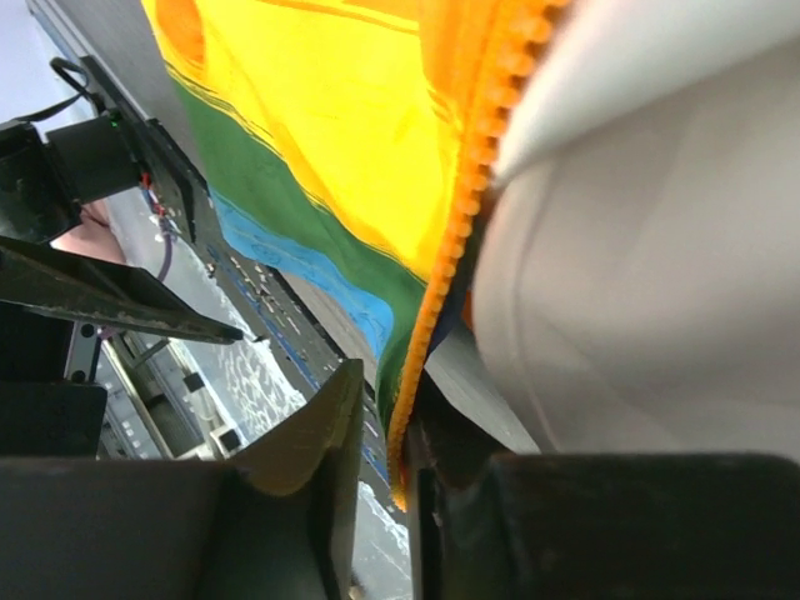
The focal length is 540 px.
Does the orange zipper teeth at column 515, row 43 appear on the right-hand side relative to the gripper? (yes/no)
Yes
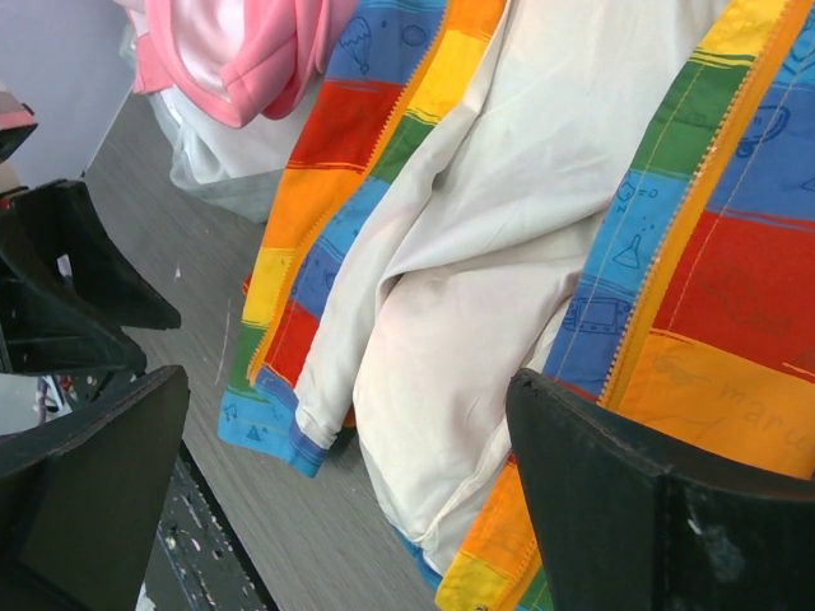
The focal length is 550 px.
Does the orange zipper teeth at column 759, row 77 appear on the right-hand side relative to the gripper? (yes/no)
Yes
